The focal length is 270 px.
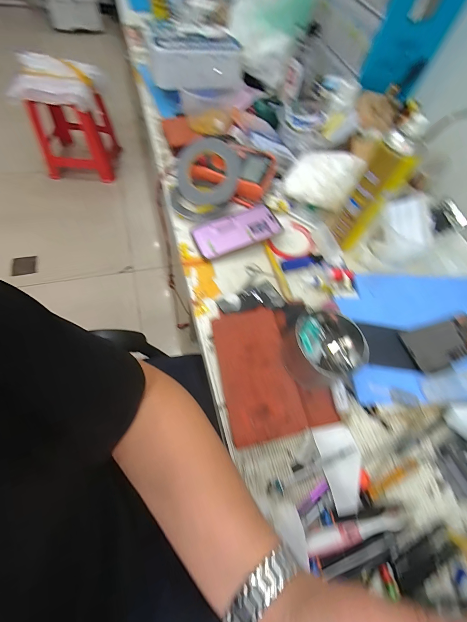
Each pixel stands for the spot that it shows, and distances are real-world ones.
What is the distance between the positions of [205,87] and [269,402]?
34.06 inches

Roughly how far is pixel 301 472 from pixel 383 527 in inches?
4.20

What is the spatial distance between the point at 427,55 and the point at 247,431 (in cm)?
100.2

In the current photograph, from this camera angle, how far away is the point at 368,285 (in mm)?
478

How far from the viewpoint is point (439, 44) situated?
689mm

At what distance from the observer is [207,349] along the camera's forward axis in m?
0.417

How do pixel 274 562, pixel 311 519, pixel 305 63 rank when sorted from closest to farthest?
pixel 274 562 < pixel 311 519 < pixel 305 63

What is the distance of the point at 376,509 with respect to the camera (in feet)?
1.081

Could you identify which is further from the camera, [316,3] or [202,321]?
[316,3]

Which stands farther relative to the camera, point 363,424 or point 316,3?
point 316,3

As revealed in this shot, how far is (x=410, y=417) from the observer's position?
1.301 ft

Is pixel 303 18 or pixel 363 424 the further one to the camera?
pixel 303 18

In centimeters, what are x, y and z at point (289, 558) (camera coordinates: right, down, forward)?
(4.4, 19.3, 21.1)

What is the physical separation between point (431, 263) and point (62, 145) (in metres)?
2.355

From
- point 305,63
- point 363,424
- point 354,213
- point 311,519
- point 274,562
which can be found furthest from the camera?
point 305,63

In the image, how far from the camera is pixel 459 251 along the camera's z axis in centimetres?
53.6

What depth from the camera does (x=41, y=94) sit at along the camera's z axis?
1.325 meters

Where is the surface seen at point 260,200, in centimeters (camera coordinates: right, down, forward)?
(5.7, -23.3, 57.3)

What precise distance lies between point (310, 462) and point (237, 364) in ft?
0.511

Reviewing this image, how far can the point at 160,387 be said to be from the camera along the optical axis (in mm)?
306

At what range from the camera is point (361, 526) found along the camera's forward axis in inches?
12.50

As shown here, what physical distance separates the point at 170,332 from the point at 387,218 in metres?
0.956

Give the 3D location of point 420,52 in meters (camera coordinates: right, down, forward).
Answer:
(0.471, -0.653, 0.687)
